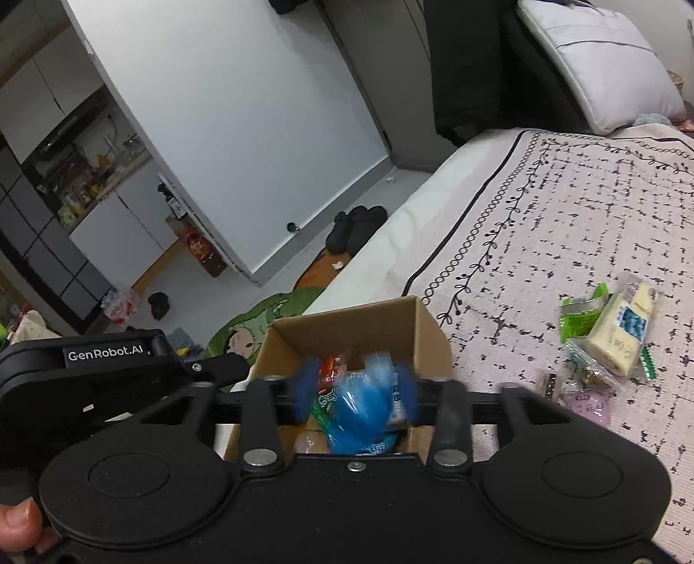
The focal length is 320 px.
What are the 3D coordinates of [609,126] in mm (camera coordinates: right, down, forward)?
(397, -251, 344)

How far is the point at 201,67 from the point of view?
0.890m

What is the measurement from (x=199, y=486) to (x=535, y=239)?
37.1 cm

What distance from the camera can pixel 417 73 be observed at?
3.411 ft

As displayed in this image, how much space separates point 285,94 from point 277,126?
14.3 cm

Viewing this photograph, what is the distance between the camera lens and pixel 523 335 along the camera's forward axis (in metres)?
0.266

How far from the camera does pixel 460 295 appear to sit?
32.5 centimetres

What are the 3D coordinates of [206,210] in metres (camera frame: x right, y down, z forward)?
(-0.569, -0.288, 1.121)

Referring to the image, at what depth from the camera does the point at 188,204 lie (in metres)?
1.132

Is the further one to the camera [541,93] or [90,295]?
[90,295]

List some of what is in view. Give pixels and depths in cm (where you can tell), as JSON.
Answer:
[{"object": "open cardboard box", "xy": [430, 334], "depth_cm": 22.8}, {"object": "blue packet", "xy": [362, 412], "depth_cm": 12.4}, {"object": "yellow-white packet", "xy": [620, 334], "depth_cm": 17.6}, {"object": "pillow", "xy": [599, 61]}]

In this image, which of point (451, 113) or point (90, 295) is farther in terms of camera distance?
point (90, 295)

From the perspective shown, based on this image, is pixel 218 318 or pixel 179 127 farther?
pixel 218 318

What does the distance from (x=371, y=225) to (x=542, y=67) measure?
2.928 feet

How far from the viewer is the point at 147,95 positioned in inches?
31.99

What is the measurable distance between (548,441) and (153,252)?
2.506 meters

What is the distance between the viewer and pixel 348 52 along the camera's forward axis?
1180 millimetres

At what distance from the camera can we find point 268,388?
0.088m
